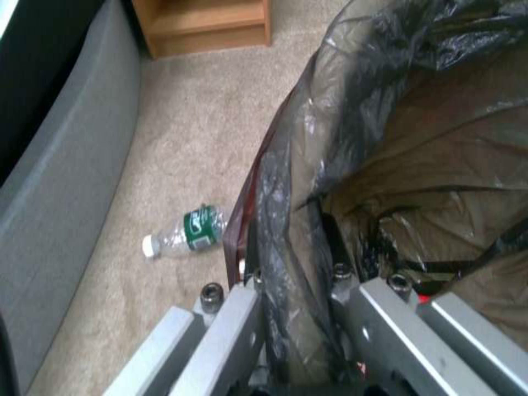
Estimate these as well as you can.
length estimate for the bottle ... 0.185 metres
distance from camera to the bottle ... 0.543 metres
